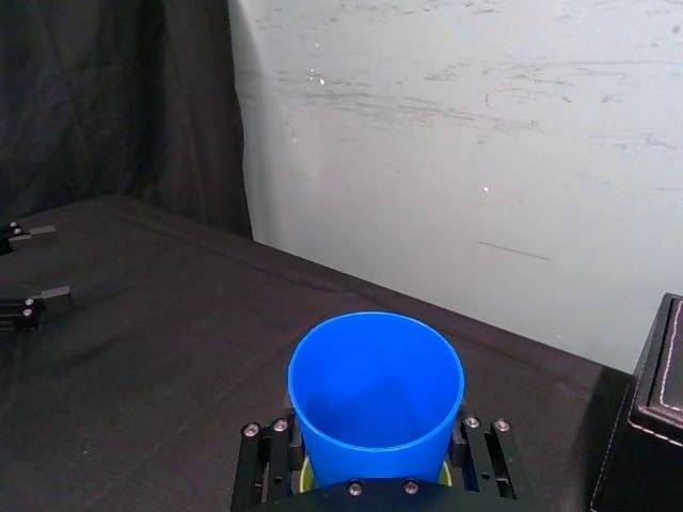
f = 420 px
Q1. Could you estimate how much farther the surface at (233, 312) is from the camera than the surface at (523, 417)? Use m. Leave out the unit.
A1. 0.134

Q2. In terms of distance from the camera, does the surface at (583, 101) exceed the surface at (244, 318)?
A2. yes

Q3. Please determine whether the surface at (42, 336) is closer to the camera than the surface at (61, 100).
A3. yes

Q4. Say the depth of the surface at (33, 368). Use m. Leave out the unit.
A4. 0.378

Q5. Tell me the distance between the surface at (523, 417) and the surface at (42, 336). Use m. Leave out the unit.
A5. 0.453

